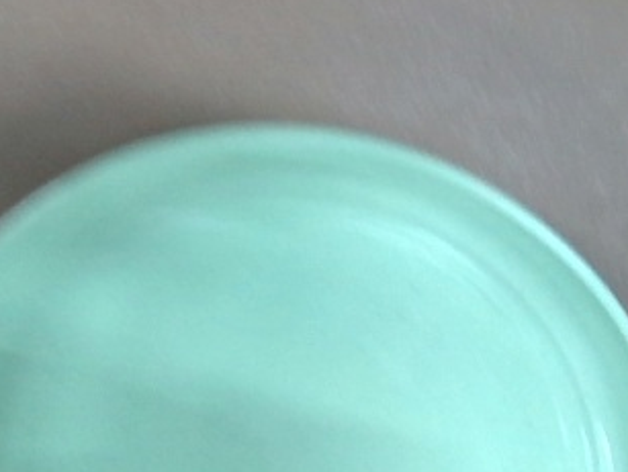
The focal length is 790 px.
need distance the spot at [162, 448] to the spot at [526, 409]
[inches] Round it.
Approx. 4 inches

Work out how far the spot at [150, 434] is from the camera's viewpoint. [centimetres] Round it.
Approx. 21 centimetres

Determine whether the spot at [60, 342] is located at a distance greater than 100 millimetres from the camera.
Yes

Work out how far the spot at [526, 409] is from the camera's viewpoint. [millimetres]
Approx. 202 millimetres

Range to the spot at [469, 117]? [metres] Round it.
Approx. 0.20 metres

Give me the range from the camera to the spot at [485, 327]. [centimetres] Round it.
Approx. 20 centimetres

